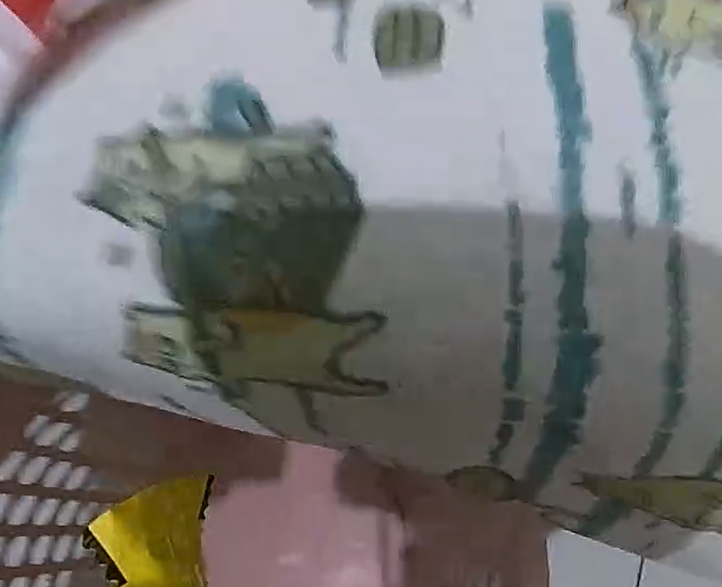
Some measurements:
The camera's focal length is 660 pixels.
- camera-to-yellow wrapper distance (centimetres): 9.1
